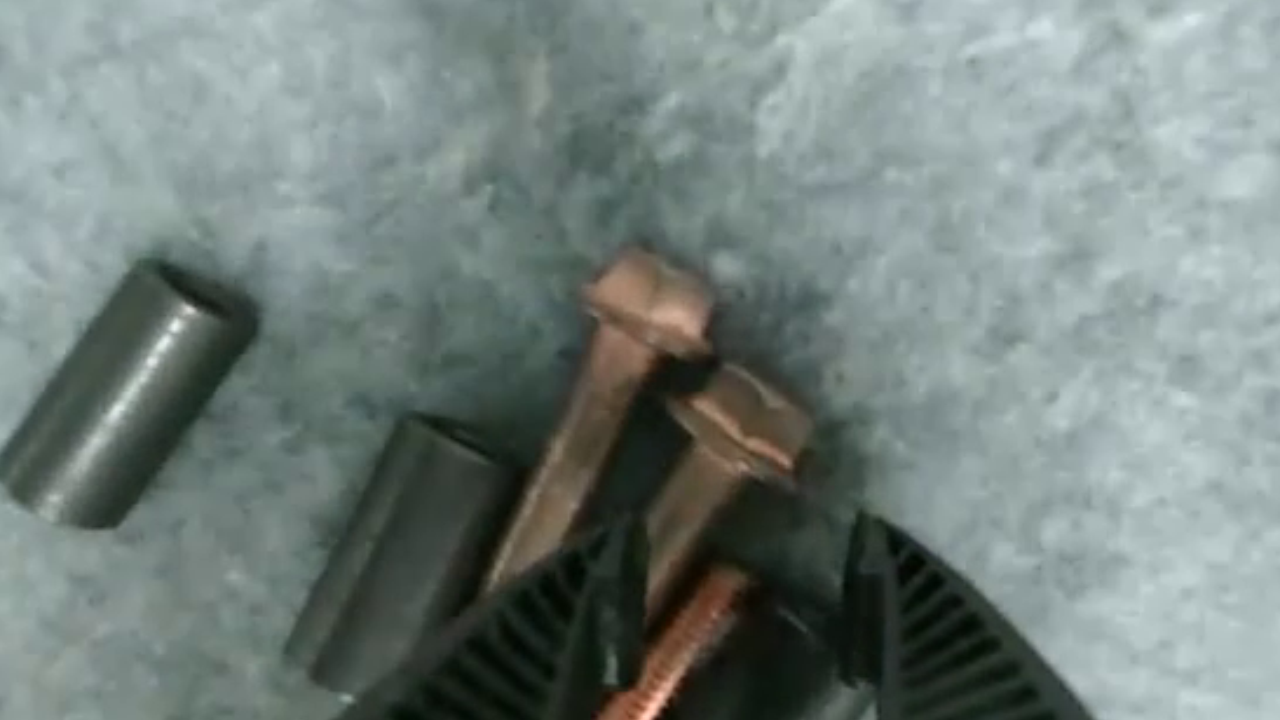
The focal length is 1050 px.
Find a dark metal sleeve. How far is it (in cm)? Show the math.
Location: (153, 355)
Edge pixels: (40, 514), (208, 279)
Size in the image = √((208 − 40)² + (514 − 279)²) = 289 px
True size ≈ 3.5 cm
Distance = focal length × true size ÷ size in the image = 1050 × 3.5 ÷ 289 = 12.7 cm
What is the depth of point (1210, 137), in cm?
12.6
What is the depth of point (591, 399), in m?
0.127
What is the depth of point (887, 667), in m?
0.099
